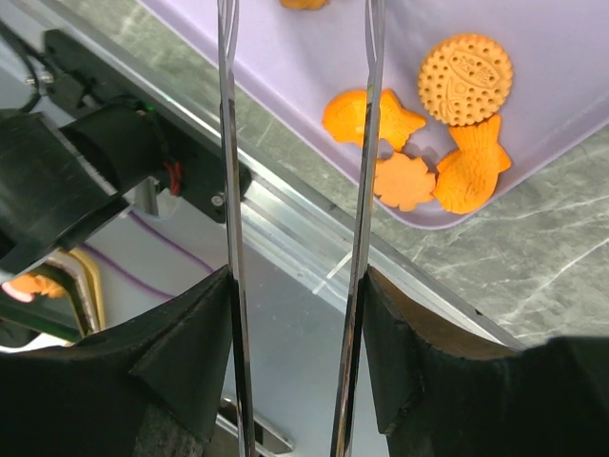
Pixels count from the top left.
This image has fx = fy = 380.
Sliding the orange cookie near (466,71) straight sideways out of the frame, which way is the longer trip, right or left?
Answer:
Left.
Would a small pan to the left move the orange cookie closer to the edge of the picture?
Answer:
Yes.
